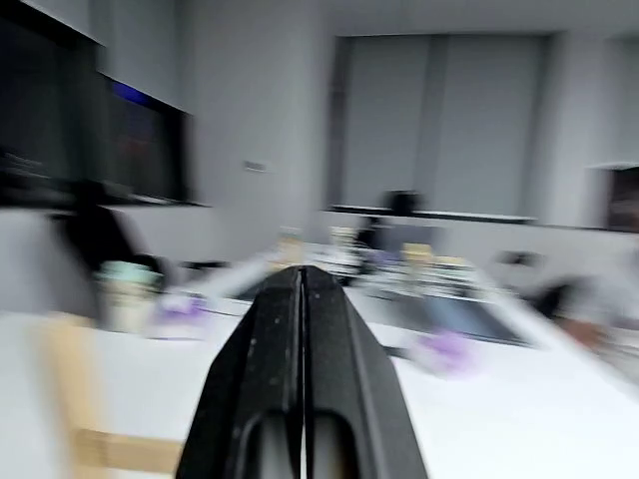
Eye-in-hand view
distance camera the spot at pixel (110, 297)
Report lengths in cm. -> About 68.5 cm.
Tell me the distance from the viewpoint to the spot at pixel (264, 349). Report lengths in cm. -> About 6.4 cm.
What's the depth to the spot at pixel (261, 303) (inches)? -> About 3.0 in.
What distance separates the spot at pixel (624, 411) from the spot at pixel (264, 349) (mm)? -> About 781 mm.
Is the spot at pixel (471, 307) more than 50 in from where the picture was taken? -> No.
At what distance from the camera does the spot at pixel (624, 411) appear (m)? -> About 0.530 m.
